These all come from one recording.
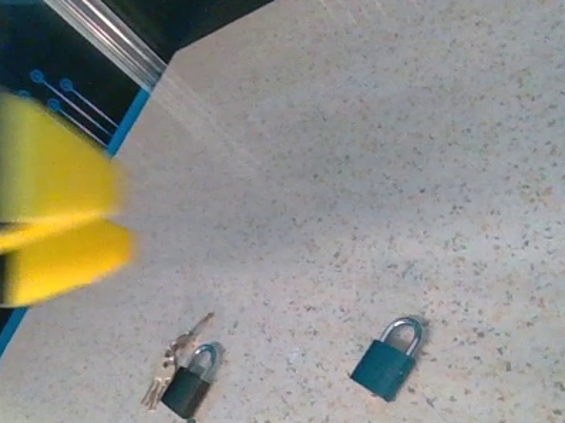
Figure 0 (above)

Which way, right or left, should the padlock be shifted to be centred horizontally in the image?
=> Left.
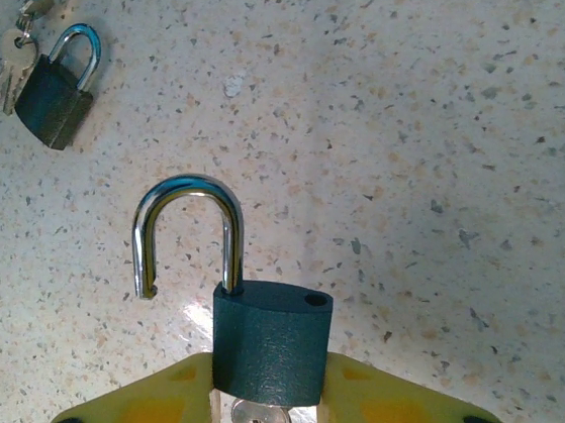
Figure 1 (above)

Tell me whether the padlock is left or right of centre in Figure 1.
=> Left.
